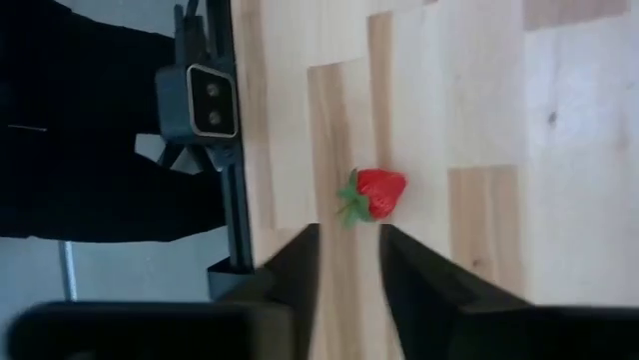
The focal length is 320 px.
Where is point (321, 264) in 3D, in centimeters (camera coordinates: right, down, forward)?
(0.2, 5.8, 23.1)

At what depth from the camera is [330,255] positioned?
229 millimetres

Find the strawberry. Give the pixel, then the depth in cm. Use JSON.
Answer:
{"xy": [378, 193], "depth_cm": 18.7}

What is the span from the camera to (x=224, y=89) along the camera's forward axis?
0.220 m

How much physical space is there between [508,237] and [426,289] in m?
0.154

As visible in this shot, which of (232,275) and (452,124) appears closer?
(452,124)

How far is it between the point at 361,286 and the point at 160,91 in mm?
180

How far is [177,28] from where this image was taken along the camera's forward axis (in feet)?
0.683

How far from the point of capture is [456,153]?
19.7 centimetres

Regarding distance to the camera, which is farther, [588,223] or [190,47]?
[190,47]

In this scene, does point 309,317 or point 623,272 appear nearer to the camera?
point 309,317

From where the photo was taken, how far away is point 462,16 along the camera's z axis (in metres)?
0.189

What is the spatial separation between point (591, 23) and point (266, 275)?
212mm

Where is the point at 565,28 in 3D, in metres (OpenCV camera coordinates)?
(0.133, -0.083, 0.174)

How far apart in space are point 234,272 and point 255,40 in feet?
0.566

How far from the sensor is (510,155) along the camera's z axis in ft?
0.617

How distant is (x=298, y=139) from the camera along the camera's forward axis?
9.00 inches

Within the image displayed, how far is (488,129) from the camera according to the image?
0.190m
